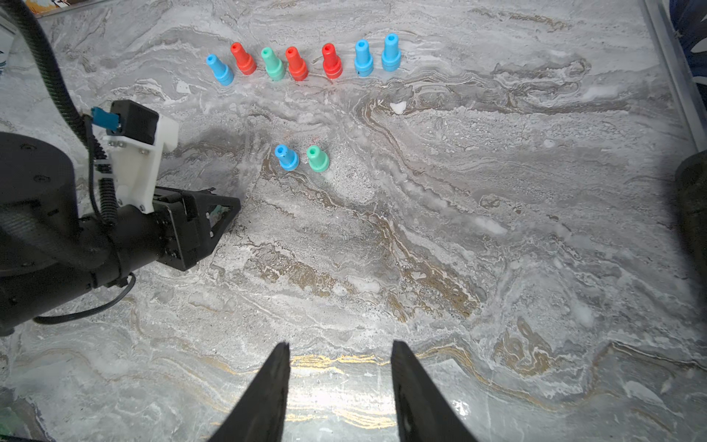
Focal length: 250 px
(1) After a forward step of 7 inches, would the gripper's fingertips sit beyond the small blue plastic stamp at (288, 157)? Answer yes or no.
Solution: No.
(2) Is a 20 inches forward movement of the gripper going to overshoot the green cap at (317, 157) with the fingertips? Answer yes or no.
Solution: Yes.
(3) In this image, which way should the gripper move vertically to get closer to the green cap at (317, 157)? Answer up or down.
Solution: Up.
(4) On which side of the gripper does the small blue plastic stamp appear in the picture, right or left?
Solution: Left.
